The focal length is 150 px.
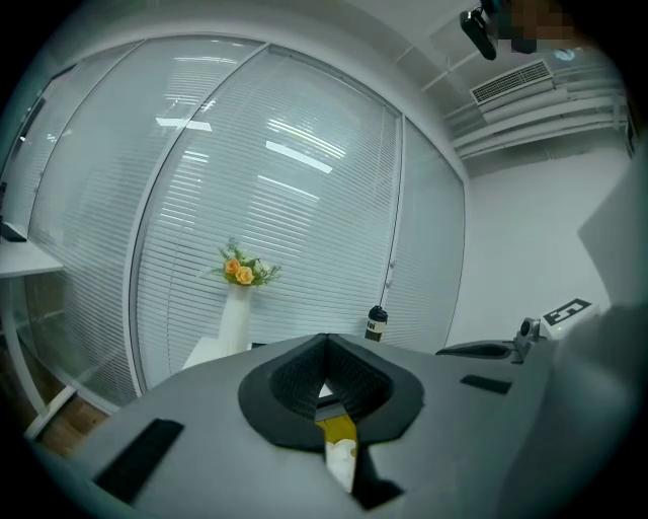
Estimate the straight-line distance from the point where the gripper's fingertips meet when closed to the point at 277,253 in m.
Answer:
0.485

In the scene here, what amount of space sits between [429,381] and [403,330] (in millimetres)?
984

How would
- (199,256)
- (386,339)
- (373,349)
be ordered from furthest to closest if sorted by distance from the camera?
1. (386,339)
2. (199,256)
3. (373,349)

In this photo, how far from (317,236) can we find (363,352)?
563 mm

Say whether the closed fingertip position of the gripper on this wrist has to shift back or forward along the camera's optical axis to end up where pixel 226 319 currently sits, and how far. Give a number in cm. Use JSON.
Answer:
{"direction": "forward", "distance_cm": 25.3}

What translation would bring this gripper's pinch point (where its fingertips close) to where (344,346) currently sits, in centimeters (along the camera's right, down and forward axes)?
(0.4, 0.0, -2.4)

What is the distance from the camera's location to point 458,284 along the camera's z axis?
1156 millimetres

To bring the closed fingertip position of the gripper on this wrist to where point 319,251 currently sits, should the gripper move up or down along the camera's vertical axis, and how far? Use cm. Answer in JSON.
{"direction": "up", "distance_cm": 8.3}

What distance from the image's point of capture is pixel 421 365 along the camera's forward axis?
0.052 m

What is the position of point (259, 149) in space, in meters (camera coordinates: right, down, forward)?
(-0.260, -0.437, 0.505)

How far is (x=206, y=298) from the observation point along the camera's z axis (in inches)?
17.59

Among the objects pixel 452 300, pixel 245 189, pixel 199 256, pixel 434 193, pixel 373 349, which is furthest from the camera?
pixel 452 300

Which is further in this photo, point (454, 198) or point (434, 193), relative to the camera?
point (454, 198)

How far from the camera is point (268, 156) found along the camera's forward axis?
20.56 inches

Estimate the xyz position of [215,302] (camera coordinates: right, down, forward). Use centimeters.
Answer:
(-38.6, 15.3, 45.9)

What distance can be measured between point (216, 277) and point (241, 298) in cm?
17.7

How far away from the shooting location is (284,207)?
0.557 meters

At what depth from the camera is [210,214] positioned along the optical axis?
17.65 inches

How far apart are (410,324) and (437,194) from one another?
1.022 m

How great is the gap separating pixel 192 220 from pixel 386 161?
3.304 feet

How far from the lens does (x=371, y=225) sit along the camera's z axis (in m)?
0.732

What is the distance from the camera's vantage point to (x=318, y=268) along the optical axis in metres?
0.619

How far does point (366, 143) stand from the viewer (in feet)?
2.384

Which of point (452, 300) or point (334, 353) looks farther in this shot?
point (452, 300)

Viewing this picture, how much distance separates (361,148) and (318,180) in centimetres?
36.5

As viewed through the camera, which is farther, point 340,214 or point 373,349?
point 340,214

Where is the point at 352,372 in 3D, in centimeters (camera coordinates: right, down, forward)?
(1.5, 6.1, 7.1)
